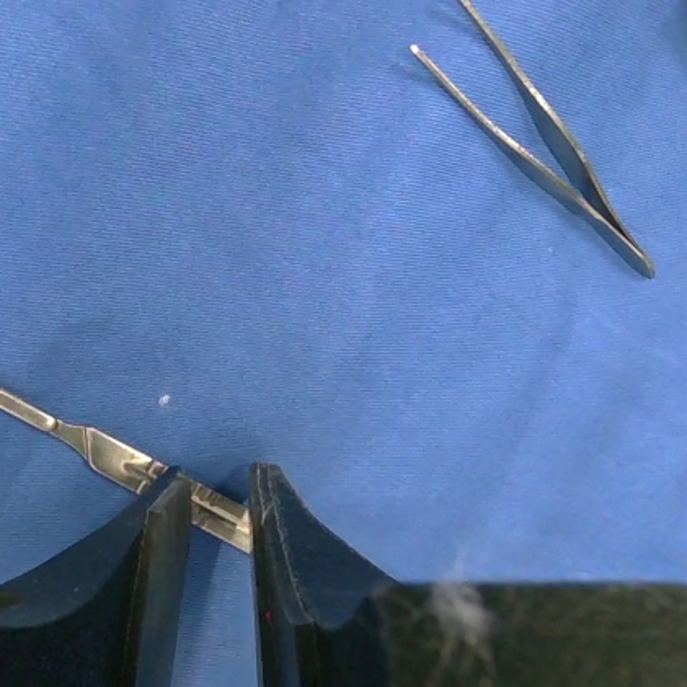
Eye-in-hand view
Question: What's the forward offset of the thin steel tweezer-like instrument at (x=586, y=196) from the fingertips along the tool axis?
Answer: about 2.6 inches

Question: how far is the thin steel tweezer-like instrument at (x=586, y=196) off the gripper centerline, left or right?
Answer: 3.8 inches right

